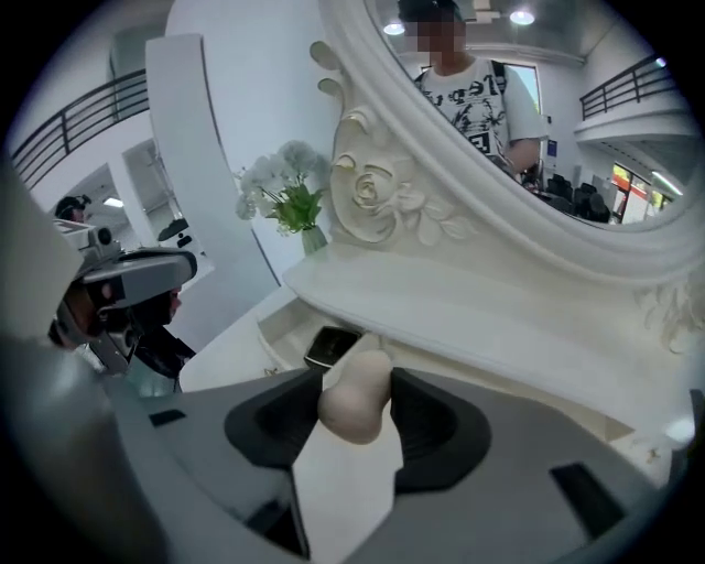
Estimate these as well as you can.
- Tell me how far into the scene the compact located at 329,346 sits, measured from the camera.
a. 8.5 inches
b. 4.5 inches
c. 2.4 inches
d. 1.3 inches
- a
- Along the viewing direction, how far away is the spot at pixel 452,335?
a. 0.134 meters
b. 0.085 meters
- a
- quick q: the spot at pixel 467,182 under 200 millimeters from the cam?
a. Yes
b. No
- a
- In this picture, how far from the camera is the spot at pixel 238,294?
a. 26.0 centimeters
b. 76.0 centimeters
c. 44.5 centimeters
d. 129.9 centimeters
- b
